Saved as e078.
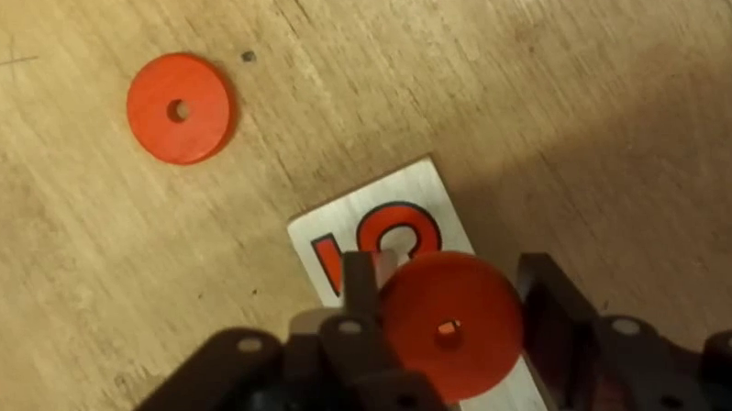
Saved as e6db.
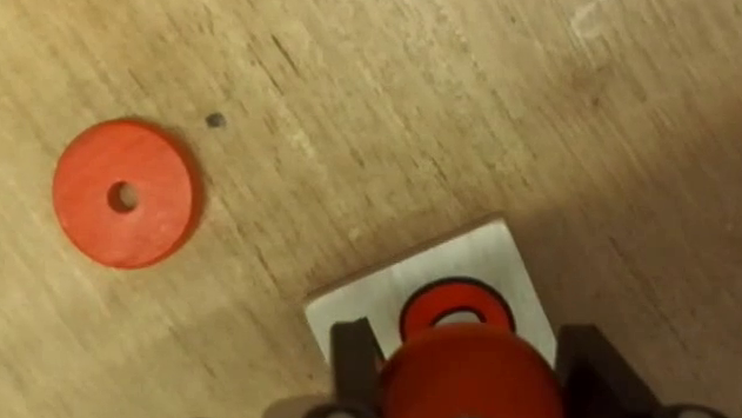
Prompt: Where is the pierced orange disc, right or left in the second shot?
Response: left

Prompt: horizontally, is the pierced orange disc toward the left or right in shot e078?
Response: left

